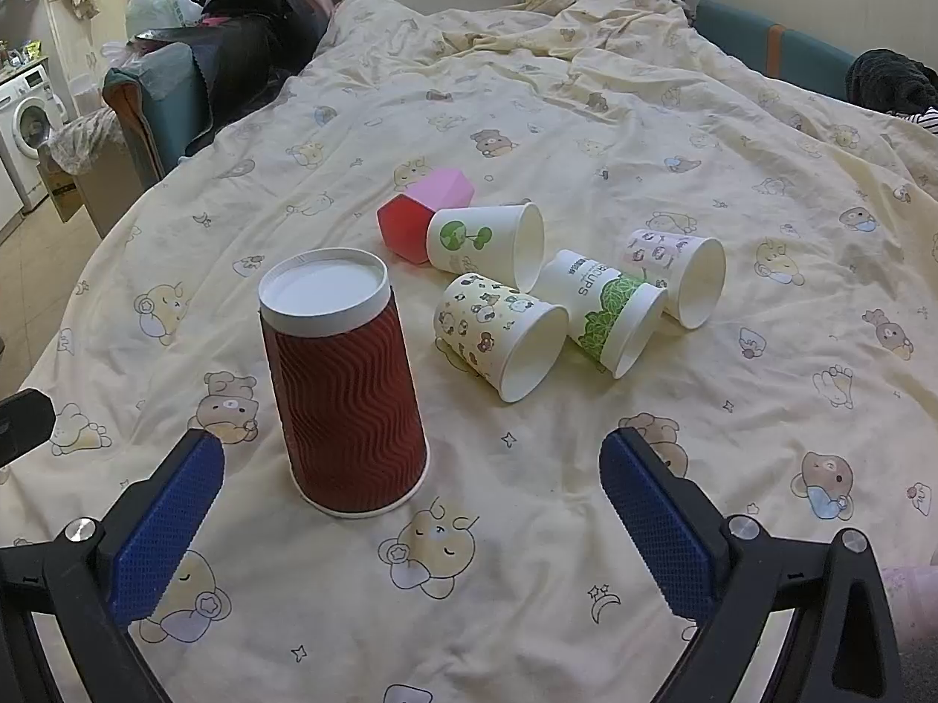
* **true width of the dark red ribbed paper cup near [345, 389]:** 0.064 metres
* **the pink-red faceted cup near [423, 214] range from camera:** 0.380 metres
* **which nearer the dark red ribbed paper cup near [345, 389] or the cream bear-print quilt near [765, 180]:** The dark red ribbed paper cup
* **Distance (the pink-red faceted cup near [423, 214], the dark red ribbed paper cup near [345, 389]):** 0.221 metres
